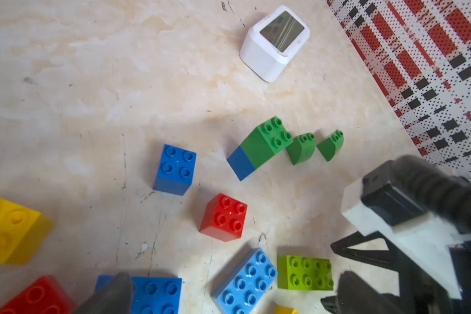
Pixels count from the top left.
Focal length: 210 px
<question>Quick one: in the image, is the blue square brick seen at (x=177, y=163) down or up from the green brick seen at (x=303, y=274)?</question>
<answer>up</answer>
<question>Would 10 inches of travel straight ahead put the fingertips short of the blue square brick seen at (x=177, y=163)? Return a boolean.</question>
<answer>false</answer>
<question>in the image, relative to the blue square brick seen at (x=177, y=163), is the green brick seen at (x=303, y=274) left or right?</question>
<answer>right</answer>
